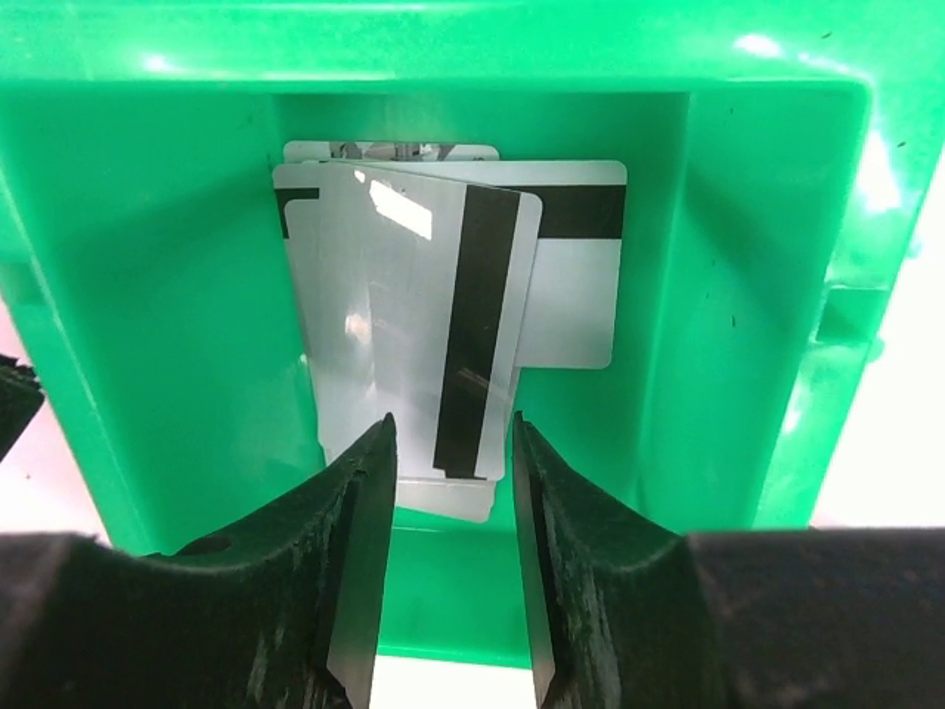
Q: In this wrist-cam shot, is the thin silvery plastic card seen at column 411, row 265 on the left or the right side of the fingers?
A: Left.
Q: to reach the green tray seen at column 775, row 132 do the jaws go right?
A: Yes.
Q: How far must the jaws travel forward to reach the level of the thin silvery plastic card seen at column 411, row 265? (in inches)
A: Approximately 1.3 inches.
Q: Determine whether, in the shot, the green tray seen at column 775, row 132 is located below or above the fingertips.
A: Above.
